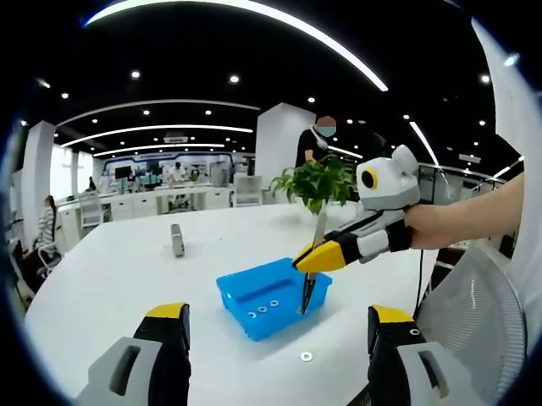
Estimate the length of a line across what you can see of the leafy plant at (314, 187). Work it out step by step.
Real size ~ 20.9 cm
Opposite edges: (307, 163), (321, 207)
Apparent size = sqrt((321 - 307)**2 + (207 - 163)**2) = 46 px
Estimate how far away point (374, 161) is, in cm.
18.5
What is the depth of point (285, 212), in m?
1.104
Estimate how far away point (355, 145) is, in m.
4.472
